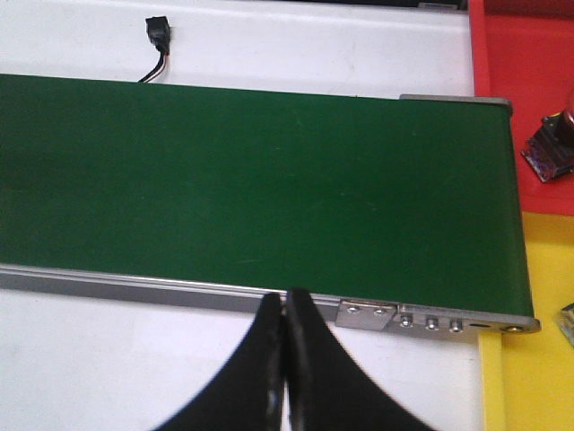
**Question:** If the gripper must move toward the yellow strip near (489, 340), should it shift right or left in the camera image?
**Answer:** right

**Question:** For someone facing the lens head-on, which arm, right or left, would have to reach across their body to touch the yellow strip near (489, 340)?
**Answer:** right

